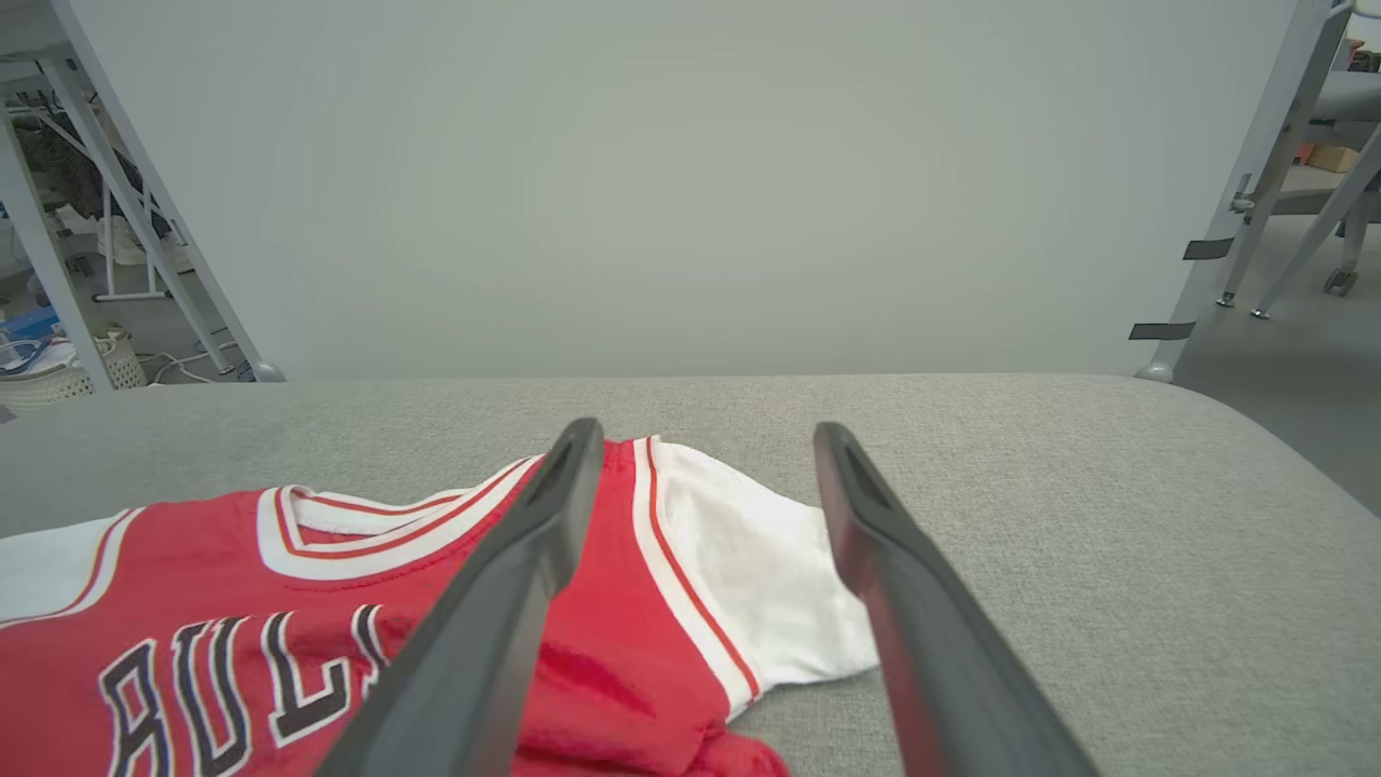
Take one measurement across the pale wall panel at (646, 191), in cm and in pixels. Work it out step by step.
Real span ≈ 116.0 cm
Opposite edges: (171, 191), (1220, 191)
Apparent span = 1220 - 171 = 1049 px
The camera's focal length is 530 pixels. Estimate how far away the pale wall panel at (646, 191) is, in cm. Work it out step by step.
Depth = focal length * real span / apparent span = 530 * 116.0 / 1049 = 58.6 cm
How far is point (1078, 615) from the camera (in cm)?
21.6
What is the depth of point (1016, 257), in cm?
54.0
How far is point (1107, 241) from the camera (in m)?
0.519
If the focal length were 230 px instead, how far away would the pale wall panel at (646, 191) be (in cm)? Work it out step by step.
Depth = focal length * real span / apparent span = 230 * 116.0 / 1049 = 25.4 cm
